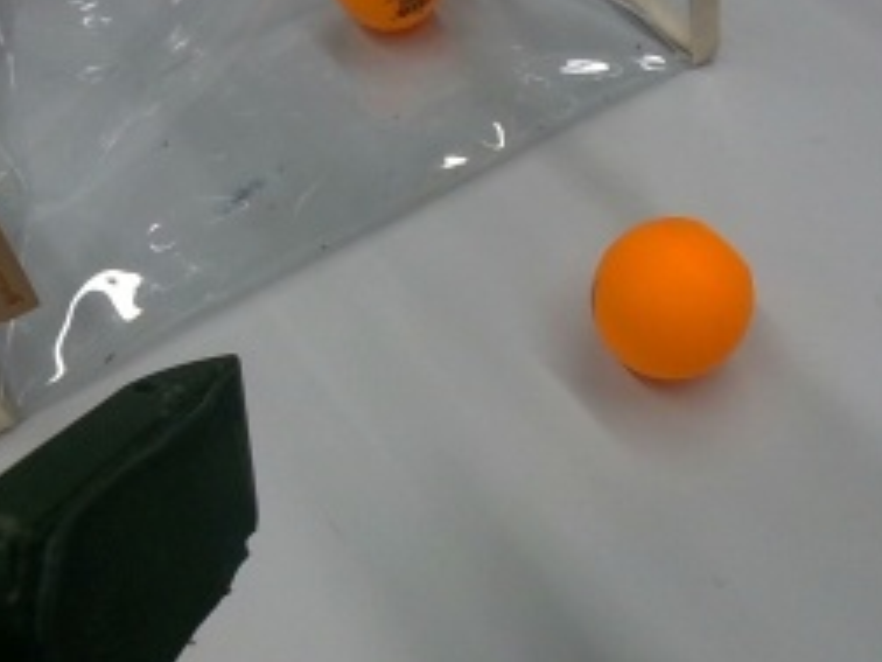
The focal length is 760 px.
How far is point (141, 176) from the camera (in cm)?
23.4
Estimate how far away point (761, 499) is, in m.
0.184
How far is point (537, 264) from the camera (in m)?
0.220
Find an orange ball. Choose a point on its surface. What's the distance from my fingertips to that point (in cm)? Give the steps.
Where the fingertips would meet: pixel (611, 379), depth ≈ 11.2 cm
Orange ball: pixel (673, 281), depth ≈ 17.4 cm
Ahead = object depth − fingertip depth = 17.4 − 11.2 = 6.2 cm
Right of the fingertips ≈ 1.9 cm
Down from the fingertips ≈ -1.9 cm
Distance = √(ahead² + right² + down²) = √(6.2² + 1.9² + (-1.9)²) = 6.8 cm
